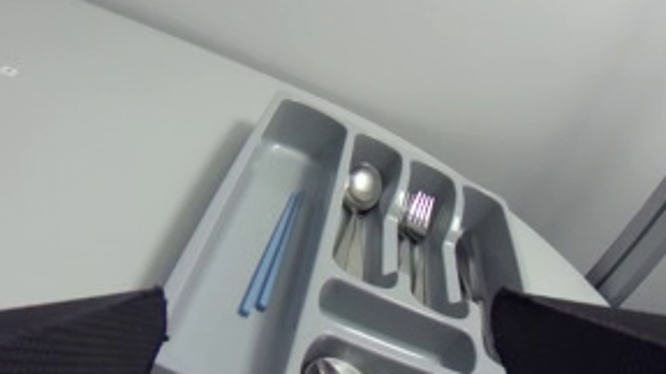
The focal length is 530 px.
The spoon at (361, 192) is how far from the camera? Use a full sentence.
Judging by eye, the spoon at (361, 192) is 535 millimetres from the camera.
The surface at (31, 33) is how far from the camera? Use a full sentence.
Judging by eye, the surface at (31, 33) is 525 millimetres from the camera.
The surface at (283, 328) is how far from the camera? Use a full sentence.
Judging by eye, the surface at (283, 328) is 341 millimetres from the camera.
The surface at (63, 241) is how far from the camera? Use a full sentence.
Judging by eye, the surface at (63, 241) is 328 millimetres from the camera.
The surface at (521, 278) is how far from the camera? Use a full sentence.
Judging by eye, the surface at (521, 278) is 465 millimetres from the camera.
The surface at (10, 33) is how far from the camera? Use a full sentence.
Judging by eye, the surface at (10, 33) is 504 millimetres from the camera.
